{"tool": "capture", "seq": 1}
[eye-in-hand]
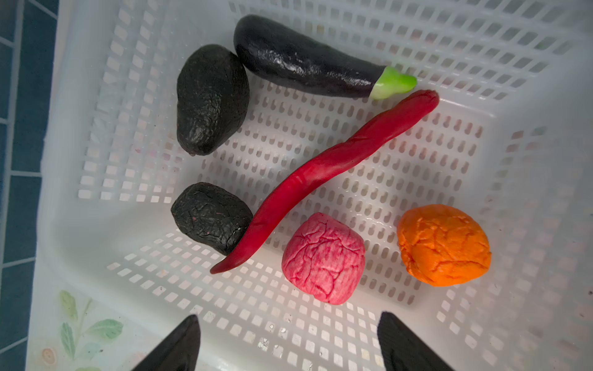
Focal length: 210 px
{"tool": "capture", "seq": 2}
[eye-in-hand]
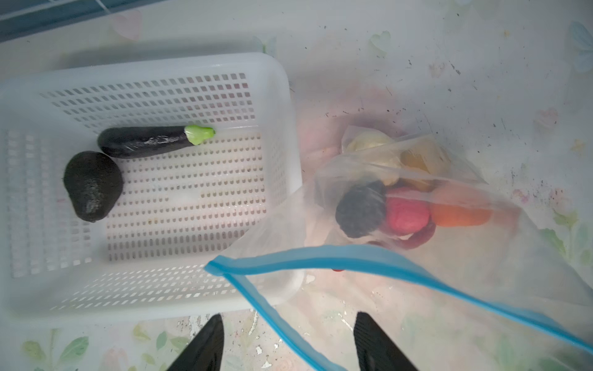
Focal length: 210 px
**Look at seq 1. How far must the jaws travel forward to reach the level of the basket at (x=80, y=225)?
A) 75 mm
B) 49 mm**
A

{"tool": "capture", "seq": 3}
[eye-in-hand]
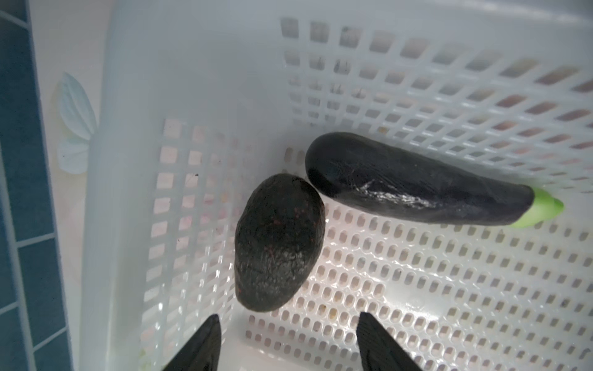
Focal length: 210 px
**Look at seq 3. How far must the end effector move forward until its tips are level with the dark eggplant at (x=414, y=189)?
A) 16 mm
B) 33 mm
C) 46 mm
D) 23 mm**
C

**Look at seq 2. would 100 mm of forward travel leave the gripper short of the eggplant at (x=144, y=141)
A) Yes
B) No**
A

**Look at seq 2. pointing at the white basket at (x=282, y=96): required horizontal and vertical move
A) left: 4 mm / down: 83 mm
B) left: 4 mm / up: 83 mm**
B

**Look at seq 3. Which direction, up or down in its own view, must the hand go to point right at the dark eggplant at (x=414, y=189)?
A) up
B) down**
A

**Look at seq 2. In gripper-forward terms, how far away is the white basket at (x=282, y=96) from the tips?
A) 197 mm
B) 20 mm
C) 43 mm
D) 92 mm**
A

